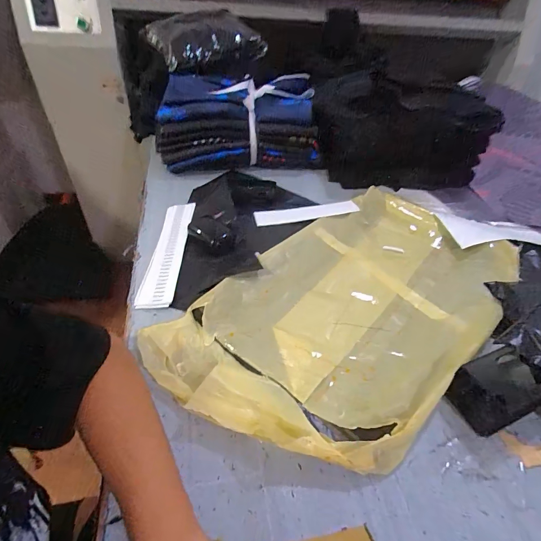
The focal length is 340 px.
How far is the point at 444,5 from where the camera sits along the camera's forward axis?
3.727 ft

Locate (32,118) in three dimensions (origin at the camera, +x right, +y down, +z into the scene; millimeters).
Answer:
(-1054, -672, 1490)

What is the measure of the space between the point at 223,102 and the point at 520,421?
705 millimetres

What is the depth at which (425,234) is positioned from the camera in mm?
583

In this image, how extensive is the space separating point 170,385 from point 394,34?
54.31 inches

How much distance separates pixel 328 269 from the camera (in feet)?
1.726

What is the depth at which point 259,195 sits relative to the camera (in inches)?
26.36

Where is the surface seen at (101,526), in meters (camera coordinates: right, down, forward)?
(-0.139, 0.210, 0.275)

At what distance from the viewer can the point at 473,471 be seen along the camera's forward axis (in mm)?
328

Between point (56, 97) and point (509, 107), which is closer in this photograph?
point (509, 107)

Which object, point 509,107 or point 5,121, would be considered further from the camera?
point 5,121

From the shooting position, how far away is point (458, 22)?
1192 mm

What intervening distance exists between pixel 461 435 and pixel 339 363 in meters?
0.142

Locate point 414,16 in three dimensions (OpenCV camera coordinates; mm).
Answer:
(494, -872, 1154)

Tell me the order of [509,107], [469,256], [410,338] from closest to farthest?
[410,338] < [469,256] < [509,107]

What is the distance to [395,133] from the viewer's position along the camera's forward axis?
665 millimetres

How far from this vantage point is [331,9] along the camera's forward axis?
1.139m

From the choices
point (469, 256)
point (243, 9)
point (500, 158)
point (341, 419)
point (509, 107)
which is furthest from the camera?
point (243, 9)

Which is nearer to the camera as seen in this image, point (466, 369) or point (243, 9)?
point (466, 369)

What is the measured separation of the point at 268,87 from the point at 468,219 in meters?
0.493

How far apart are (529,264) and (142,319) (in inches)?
25.43

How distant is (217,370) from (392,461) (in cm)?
19.5

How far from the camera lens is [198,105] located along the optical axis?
0.697m
